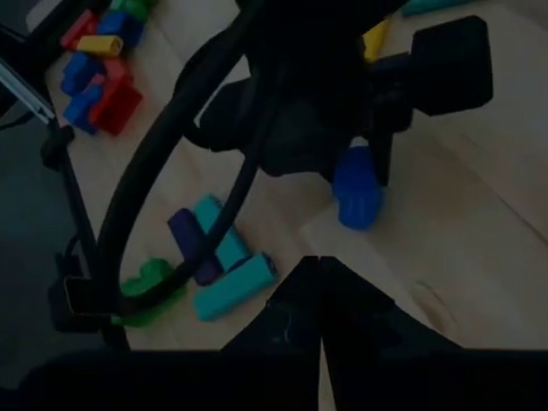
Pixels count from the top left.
### Rotating the image by a half turn, which half holds the red block at (111, 113), left or right?
a. right b. left
a. right

### If y increases upward from the bottom of the image, is the y of the yellow block at (103, 46) minus the y of the red block at (111, 113) positive or negative?
a. negative b. positive
b. positive

